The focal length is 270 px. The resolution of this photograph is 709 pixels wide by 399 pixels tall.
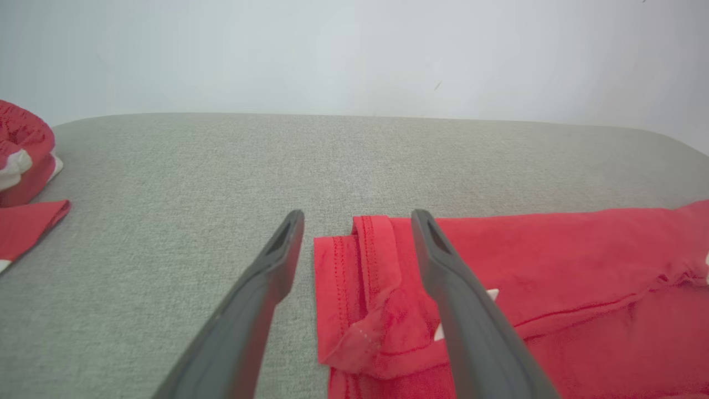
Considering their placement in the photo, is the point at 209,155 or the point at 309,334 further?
the point at 209,155

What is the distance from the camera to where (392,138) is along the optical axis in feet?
1.005

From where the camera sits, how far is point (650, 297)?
0.163 m

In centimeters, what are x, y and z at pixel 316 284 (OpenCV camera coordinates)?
(-2.2, 4.1, 15.2)

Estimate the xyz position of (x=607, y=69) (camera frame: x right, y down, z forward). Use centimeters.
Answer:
(54.0, -30.2, 53.5)

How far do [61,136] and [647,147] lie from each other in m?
0.794

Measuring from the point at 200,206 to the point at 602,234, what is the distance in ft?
0.980

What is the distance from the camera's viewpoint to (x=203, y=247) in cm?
17.2

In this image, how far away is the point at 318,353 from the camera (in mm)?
133

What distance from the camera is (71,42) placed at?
1.231ft

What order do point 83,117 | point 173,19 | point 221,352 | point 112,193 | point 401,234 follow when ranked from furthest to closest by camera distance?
point 83,117
point 173,19
point 112,193
point 401,234
point 221,352

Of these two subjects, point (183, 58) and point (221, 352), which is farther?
point (183, 58)

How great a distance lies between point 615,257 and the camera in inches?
6.95

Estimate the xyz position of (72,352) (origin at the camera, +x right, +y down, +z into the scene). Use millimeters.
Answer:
(-142, 71, 124)

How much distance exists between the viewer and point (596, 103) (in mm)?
585

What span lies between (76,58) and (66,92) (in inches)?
2.57

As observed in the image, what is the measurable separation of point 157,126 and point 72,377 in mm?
264

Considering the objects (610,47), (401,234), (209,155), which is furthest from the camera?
(610,47)

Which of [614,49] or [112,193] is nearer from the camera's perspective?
[112,193]

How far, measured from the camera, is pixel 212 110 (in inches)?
18.67

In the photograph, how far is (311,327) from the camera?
14.3 cm

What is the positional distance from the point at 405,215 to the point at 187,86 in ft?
1.493

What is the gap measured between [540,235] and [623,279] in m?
0.055
